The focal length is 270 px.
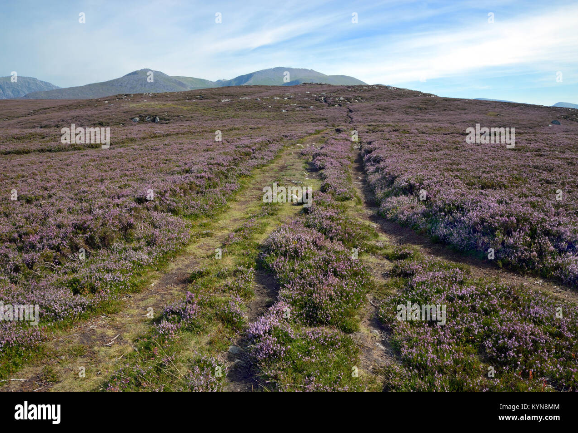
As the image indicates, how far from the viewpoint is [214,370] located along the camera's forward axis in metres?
4.74

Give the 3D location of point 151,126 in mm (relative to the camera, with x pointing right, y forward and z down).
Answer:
(-26498, 51601, -17344)

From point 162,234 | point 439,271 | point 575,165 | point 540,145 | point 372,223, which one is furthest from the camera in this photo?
point 540,145

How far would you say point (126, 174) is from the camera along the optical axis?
62.0 feet

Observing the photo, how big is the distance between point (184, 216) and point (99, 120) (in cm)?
6231

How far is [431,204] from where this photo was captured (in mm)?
12241

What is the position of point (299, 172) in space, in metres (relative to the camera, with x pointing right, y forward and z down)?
(0.77, 20.27, -3.31)

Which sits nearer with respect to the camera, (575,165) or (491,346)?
(491,346)

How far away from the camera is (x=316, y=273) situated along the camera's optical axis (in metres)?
7.51

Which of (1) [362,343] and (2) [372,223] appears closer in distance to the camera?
(1) [362,343]

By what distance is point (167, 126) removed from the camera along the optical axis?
50999 mm

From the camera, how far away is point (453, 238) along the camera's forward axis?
9.47 metres

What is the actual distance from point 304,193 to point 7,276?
11.7 m

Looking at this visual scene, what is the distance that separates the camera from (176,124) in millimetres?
54375

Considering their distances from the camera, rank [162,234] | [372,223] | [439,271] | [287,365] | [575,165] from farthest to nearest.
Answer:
[575,165] → [372,223] → [162,234] → [439,271] → [287,365]

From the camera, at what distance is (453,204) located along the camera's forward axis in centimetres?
1125

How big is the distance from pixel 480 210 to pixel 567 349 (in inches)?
249

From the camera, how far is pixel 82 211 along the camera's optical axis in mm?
11804

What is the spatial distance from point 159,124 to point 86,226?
54.0 metres

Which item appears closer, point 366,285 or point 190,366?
point 190,366
